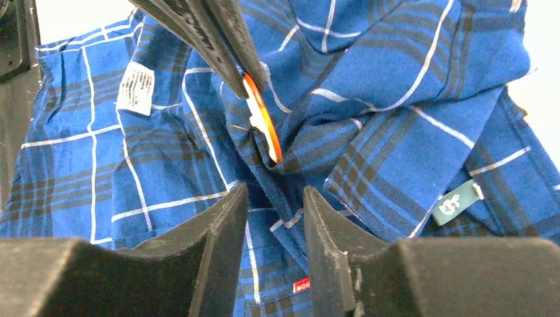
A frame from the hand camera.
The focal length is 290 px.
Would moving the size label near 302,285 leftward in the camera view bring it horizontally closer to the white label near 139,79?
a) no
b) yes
b
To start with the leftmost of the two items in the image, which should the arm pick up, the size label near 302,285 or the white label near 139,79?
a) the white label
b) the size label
a
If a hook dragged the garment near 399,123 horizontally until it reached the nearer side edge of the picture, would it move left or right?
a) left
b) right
b
